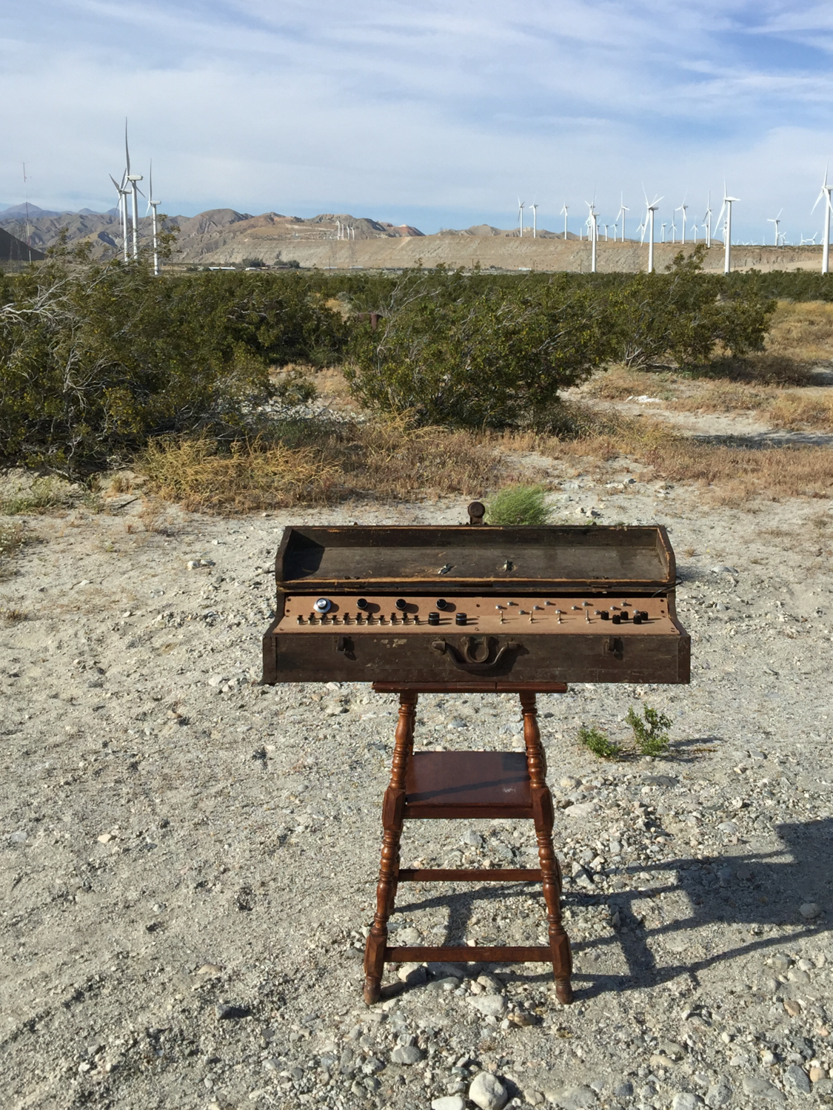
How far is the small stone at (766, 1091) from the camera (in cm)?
273.9
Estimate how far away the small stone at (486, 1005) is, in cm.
305.7
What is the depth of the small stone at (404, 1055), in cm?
285.5
